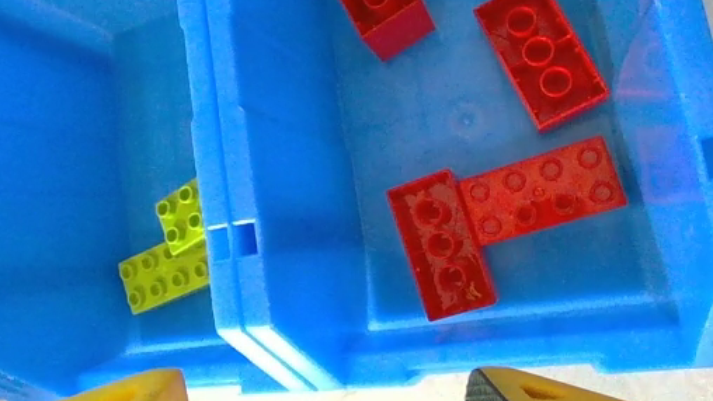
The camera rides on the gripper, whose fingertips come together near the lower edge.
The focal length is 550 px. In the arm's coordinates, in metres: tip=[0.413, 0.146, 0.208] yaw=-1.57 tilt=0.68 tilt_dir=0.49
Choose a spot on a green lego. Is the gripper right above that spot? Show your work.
Green lego: at (180, 209)
Spot straight below the gripper: (460, 310)
Error right in the picture: about -0.143 m
Error up in the picture: about 0.052 m
Picture right, in the arm's axes = (cos(yaw), sin(yaw)) = (cos(-1.57), sin(-1.57)) = (0.001, -1.000)
Picture up, in the arm's axes = (-sin(yaw), cos(yaw)) = (1.000, 0.001)
Move = error right * picture right + error up * picture up = -0.143 * (0.001, -1.000) + 0.052 * (1.000, 0.001) = (0.052, 0.143) m
Target = tip + move = (0.413, 0.146) + (0.052, 0.143) = (0.465, 0.289) m
Distance to move = sqrt(0.052^2 + 0.143^2) = 0.152 m
Lined up (within 0.02 m)? 0.152 >= 0.02, so no
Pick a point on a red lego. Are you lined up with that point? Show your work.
Red lego: at (552, 70)
Spot straight below the gripper: (460, 310)
Error right in the picture: about 0.045 m
Error up in the picture: about 0.105 m
Picture right, in the arm's axes = (cos(yaw), sin(yaw)) = (cos(-1.57), sin(-1.57)) = (0.001, -1.000)
Picture up, in the arm's axes = (-sin(yaw), cos(yaw)) = (1.000, 0.001)
Move = error right * picture right + error up * picture up = 0.045 * (0.001, -1.000) + 0.105 * (1.000, 0.001) = (0.105, -0.045) m
Target = tip + move = (0.413, 0.146) + (0.105, -0.045) = (0.518, 0.101) m
Distance to move = sqrt(0.105^2 + (-0.045)^2) = 0.114 m
Lined up (within 0.02 m)? 0.114 >= 0.02, so no
